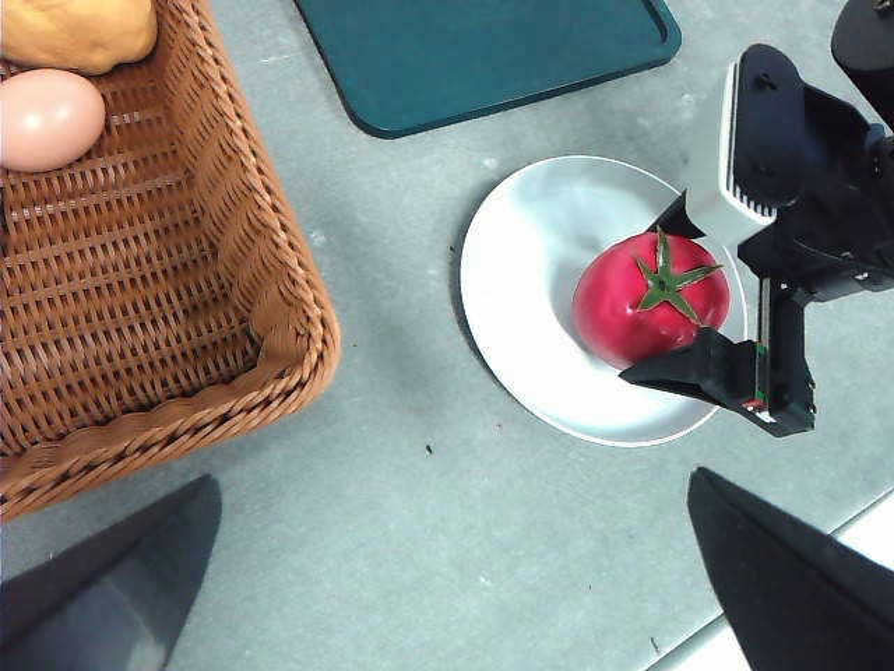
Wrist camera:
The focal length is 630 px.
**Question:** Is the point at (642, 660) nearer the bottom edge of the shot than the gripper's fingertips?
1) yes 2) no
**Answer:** 1) yes

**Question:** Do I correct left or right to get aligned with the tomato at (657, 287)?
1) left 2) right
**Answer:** 2) right

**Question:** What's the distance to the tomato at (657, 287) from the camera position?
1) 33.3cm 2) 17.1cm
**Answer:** 1) 33.3cm

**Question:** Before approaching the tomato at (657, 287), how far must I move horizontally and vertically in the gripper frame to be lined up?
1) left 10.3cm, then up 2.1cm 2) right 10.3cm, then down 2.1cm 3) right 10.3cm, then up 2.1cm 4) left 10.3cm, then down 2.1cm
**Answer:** 2) right 10.3cm, then down 2.1cm

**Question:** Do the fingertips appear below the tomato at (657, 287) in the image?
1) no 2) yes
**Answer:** 2) yes

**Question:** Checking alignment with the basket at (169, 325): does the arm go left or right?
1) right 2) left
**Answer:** 2) left

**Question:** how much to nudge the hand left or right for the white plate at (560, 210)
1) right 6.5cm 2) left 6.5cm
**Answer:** 1) right 6.5cm

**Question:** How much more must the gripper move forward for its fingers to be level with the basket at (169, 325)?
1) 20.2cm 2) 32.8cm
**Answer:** 1) 20.2cm

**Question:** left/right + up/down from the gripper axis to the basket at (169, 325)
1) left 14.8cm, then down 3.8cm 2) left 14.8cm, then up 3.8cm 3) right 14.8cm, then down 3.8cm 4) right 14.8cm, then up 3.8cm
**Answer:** 1) left 14.8cm, then down 3.8cm

